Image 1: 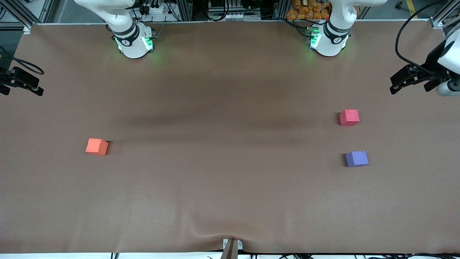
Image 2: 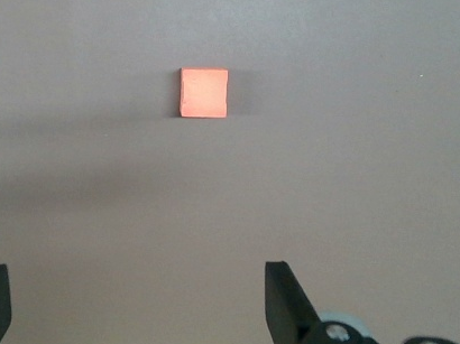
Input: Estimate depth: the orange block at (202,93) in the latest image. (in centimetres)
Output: 59.2 cm.
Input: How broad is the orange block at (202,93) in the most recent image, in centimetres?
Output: 6.4 cm.
